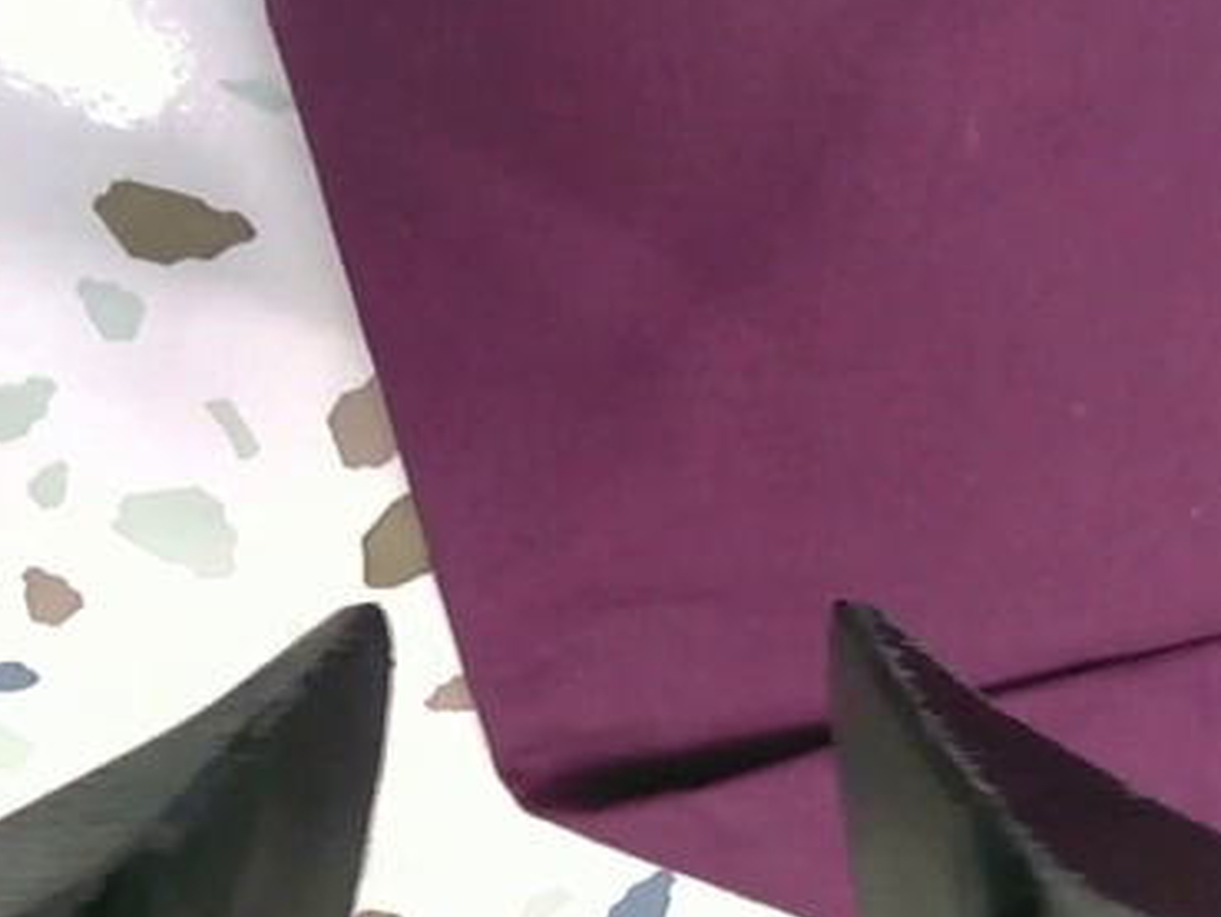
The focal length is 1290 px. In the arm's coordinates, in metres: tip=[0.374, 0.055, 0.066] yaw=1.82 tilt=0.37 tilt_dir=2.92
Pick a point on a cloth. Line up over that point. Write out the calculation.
Cloth: at (1070, 180)
Spot straight below the gripper: (565, 407)
Error right in the image ≈ 0.074 m
Error up in the image ≈ 0.032 m
Image right, in the arm's axes = (cos(yaw), sin(yaw)) = (cos(1.82), sin(1.82)) = (-0.247, 0.969)
Image up, in the arm's axes = (-sin(yaw), cos(yaw)) = (-0.969, -0.247)
Move = error right × image right + error up × image up = 0.074 × (-0.247, 0.969) + 0.032 × (-0.969, -0.247) = (-0.049, 0.064) m
Target = tip + move = (0.374, 0.055) + (-0.049, 0.064) = (0.325, 0.119) m
Length of the move = √((-0.049)² + 0.064²) = 0.081 m
Lined up to begin with (within 0.02 m)? 0.081 ≥ 0.02, so no
